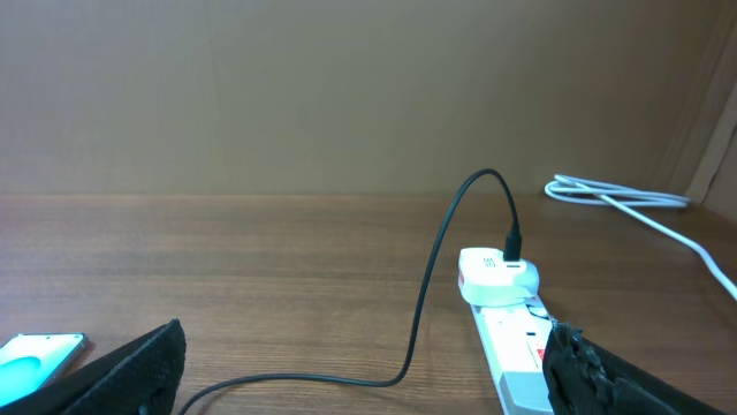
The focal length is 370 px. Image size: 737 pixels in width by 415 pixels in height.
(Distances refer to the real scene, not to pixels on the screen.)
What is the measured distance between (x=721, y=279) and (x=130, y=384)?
537mm

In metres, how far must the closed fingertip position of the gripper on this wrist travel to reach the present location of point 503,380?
0.22

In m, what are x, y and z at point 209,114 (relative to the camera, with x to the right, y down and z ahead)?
(-0.243, -0.142, 0.579)

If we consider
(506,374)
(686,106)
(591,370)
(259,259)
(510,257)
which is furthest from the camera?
(686,106)

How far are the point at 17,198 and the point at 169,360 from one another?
75.2cm

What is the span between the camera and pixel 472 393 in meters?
0.29

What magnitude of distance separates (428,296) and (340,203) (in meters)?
0.25

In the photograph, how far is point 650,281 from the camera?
411 millimetres

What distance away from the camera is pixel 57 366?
0.30 m

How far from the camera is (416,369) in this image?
307 millimetres

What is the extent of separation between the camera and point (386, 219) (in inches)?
21.57

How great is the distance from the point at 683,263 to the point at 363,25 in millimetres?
508

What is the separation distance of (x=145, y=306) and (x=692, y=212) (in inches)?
29.86

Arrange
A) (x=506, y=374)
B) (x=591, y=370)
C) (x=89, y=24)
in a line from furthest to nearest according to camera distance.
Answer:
(x=89, y=24), (x=506, y=374), (x=591, y=370)

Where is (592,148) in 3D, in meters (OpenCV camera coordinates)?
(0.367, -0.094, 0.598)

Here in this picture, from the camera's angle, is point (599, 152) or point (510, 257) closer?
point (510, 257)

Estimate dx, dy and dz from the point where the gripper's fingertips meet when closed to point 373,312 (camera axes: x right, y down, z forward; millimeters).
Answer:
(9, 70, 274)

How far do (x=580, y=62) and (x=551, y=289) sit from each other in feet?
1.16

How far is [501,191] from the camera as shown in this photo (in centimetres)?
63.2

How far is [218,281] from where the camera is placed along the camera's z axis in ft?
1.36

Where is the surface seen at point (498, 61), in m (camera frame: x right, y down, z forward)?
(0.195, -0.212, 0.545)

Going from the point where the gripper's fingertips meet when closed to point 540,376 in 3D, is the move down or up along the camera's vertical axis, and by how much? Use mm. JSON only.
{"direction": "down", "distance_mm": 88}

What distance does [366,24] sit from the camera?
52.4cm

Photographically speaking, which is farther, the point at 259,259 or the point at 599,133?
the point at 599,133

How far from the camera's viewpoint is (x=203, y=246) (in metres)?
0.48

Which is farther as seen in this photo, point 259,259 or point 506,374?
point 259,259

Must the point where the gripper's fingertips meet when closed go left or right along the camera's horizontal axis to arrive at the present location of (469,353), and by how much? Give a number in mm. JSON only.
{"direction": "right", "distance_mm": 90}
